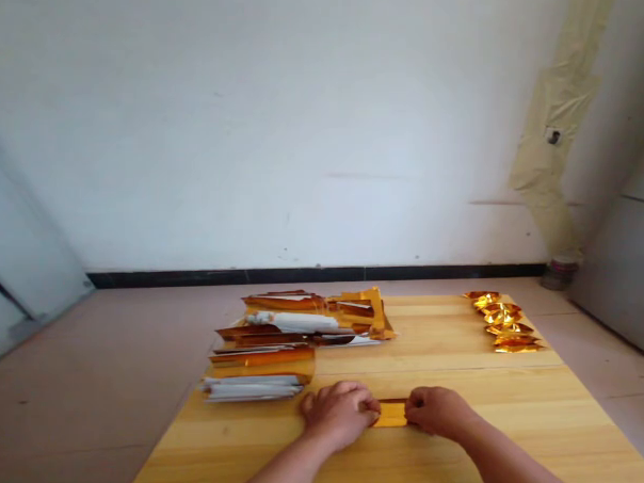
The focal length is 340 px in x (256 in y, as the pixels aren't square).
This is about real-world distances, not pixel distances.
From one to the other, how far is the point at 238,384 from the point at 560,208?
183.0 cm

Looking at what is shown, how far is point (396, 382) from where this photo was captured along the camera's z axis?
0.469m

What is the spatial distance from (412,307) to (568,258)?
143.9 centimetres

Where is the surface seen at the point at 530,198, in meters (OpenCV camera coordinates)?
(1.038, -0.310, 1.587)

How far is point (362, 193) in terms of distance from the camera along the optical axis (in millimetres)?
1699

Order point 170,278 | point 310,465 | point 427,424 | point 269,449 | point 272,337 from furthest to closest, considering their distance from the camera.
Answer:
point 170,278
point 272,337
point 269,449
point 427,424
point 310,465

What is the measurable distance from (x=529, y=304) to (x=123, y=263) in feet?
6.528

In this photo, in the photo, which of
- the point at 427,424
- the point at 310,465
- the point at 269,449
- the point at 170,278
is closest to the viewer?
the point at 310,465

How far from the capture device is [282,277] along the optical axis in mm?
1895

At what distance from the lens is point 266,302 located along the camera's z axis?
2.300ft

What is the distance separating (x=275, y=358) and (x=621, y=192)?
162.8 cm

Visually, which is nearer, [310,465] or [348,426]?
[310,465]

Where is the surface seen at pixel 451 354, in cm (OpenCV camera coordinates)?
(21.7, 25.6, 51.9)

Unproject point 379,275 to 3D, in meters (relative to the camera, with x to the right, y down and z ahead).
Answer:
(0.318, 0.247, 1.910)

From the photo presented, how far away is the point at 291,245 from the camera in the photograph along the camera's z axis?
179.9 cm

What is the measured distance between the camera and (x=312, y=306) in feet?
2.222

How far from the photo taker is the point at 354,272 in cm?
190.3

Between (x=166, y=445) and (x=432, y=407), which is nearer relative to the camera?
(x=432, y=407)

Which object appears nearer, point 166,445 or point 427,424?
point 427,424

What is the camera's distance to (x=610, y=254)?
1.314 metres

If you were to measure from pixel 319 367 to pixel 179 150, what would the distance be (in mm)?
1431

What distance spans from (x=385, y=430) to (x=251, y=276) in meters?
1.521

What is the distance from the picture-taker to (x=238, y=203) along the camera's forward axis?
1728mm
